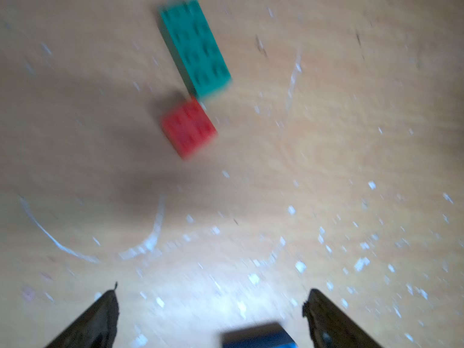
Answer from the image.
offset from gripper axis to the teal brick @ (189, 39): Left by 1.3 centimetres, up by 11.0 centimetres.
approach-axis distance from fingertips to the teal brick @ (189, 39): 12.6 centimetres.
